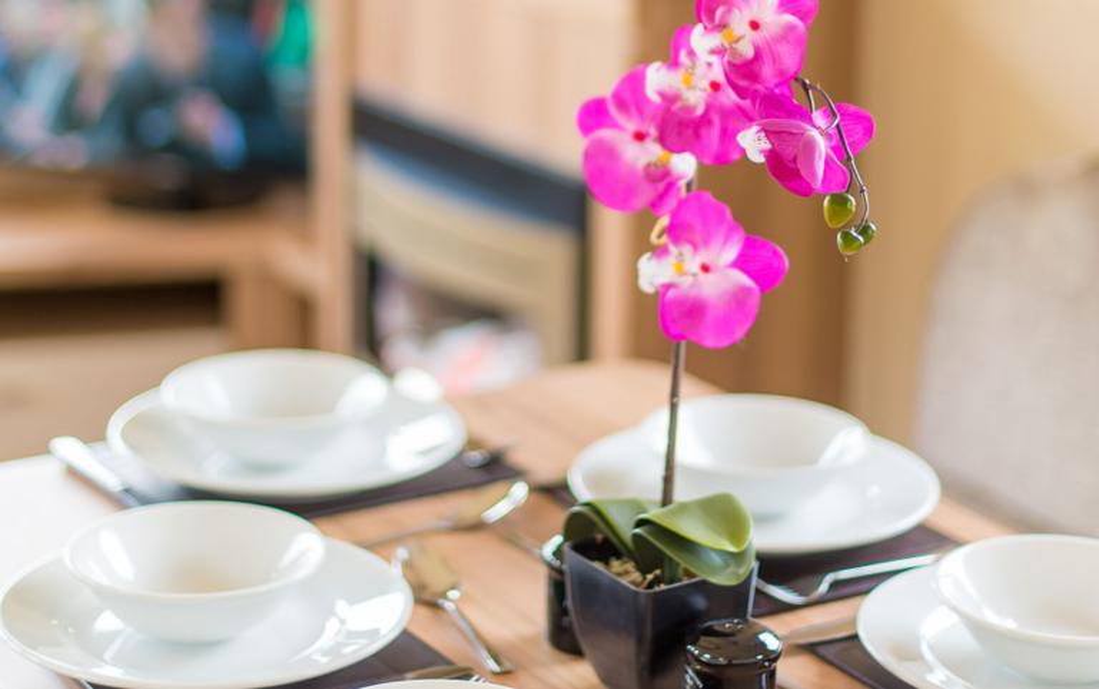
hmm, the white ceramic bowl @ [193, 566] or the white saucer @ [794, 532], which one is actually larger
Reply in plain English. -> The white saucer.
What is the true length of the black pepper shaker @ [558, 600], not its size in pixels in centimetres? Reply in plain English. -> 7cm, roughly.
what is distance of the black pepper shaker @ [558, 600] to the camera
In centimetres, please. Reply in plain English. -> 154cm or so.
